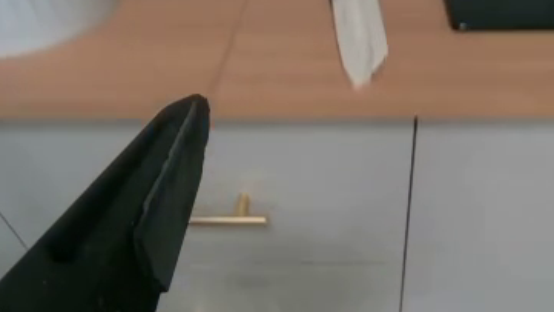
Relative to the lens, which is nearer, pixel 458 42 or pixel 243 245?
pixel 458 42

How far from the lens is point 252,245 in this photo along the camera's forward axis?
1.839 ft

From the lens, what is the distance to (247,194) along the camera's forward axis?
0.490 metres

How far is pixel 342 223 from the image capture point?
1.703 feet

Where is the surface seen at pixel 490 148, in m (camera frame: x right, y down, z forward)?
(0.184, -0.006, 0.411)

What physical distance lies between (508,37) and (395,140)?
131mm

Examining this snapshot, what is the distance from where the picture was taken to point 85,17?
46.6cm

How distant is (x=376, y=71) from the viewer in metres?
0.381

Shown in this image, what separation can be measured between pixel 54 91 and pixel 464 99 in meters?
0.310

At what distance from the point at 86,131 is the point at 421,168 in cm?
28.5

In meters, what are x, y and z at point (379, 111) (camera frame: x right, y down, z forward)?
(0.079, -0.034, 0.378)

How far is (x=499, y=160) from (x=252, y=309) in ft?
1.280

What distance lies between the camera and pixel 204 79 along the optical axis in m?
0.397

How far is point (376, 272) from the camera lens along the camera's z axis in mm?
590

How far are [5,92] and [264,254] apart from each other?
0.295 metres

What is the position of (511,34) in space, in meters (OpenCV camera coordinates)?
(0.201, -0.104, 0.399)

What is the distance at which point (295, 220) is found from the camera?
52.0 cm

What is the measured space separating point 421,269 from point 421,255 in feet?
0.104

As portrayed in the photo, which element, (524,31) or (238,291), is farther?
(238,291)

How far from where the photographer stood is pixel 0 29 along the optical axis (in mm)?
434
